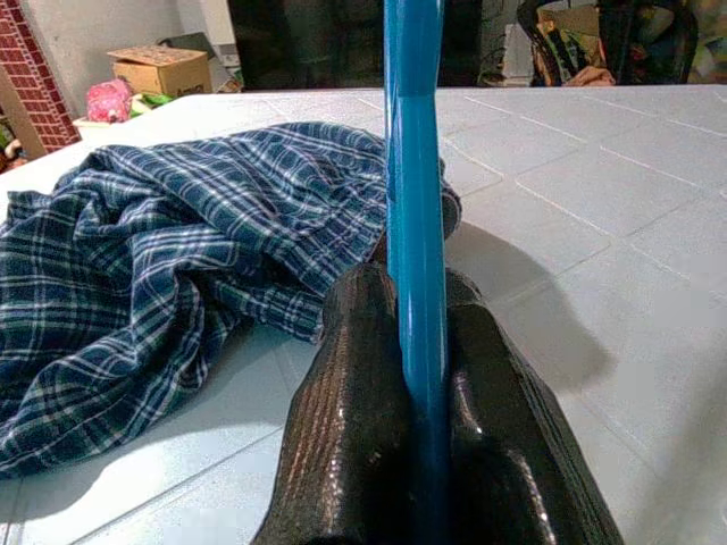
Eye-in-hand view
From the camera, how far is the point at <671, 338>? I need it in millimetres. Depth: 225 millimetres.
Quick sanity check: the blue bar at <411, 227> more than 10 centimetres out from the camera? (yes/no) No.
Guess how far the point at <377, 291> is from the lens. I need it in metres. Roughly 0.075 metres.
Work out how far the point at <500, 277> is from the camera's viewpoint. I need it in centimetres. It's roughly 27.5 centimetres from the lens.
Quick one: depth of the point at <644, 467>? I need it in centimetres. Close to 17.1 centimetres.
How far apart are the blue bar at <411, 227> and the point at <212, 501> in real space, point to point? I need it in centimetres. Around 15.2 centimetres.
